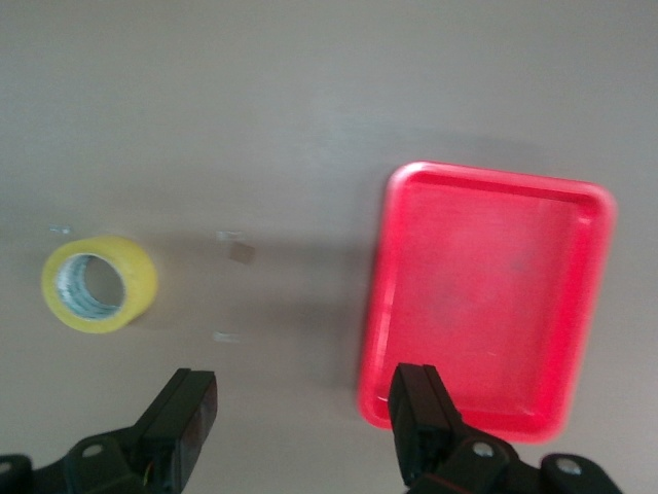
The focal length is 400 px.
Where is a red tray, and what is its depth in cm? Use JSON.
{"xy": [491, 256], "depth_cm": 49.2}
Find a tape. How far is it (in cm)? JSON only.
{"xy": [67, 295], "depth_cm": 45.9}
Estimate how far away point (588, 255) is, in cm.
47.2
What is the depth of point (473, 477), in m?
0.130
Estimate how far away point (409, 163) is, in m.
0.474
